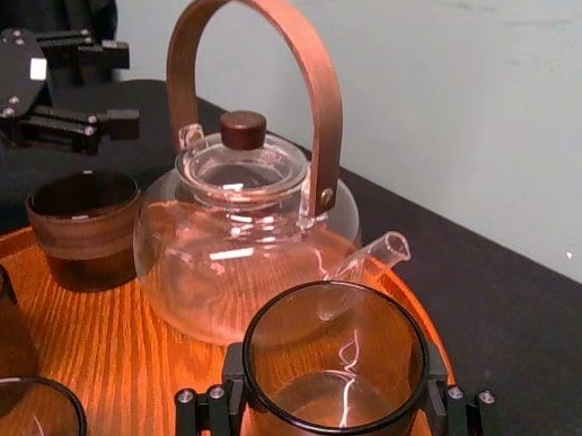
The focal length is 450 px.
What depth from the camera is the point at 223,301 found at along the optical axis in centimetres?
23.9

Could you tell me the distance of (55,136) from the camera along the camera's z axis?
10.59 inches

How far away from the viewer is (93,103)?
670 millimetres

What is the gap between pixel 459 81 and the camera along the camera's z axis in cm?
36.5

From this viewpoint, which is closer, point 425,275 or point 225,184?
point 225,184

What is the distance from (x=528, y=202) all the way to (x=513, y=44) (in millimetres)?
123

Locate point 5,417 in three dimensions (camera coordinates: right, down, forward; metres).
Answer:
(-0.112, 0.078, 0.178)

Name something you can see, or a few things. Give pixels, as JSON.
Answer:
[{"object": "glass", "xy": [335, 358]}]

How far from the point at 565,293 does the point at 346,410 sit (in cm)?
22.0

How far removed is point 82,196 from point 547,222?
0.355 metres

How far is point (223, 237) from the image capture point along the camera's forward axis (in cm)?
23.7

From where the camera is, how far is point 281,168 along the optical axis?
0.259 meters

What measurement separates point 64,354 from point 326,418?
0.162 meters

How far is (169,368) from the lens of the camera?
25.0 cm

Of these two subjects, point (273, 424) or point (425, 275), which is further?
point (425, 275)

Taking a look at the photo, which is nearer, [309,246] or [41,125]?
[309,246]

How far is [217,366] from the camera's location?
0.252m

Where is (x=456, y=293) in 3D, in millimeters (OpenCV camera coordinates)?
(120, 55, 314)
